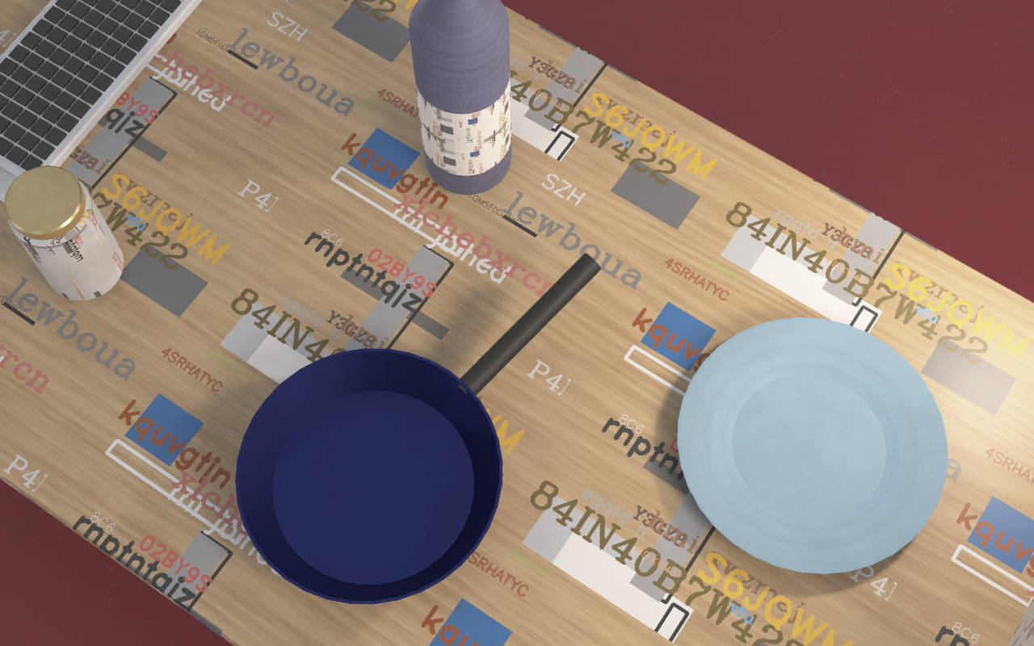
Of the plate seen at (813, 445) and the point at (968, 210), the lower depth value goes to the plate seen at (813, 445).
The pan seen at (380, 465) is at a depth of 137 centimetres.
In this image, the depth of the point at (905, 387) is roughly 139 centimetres.
